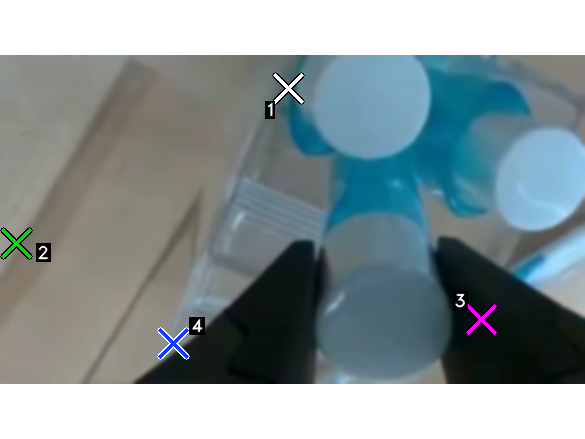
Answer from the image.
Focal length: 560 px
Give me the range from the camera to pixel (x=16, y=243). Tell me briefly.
Approximately 20.0cm.

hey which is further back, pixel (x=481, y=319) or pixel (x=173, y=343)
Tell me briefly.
Probably pixel (x=173, y=343).

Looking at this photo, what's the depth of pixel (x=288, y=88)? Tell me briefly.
Roughly 19.3cm.

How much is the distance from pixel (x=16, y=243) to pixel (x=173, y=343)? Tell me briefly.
6.6cm or so.

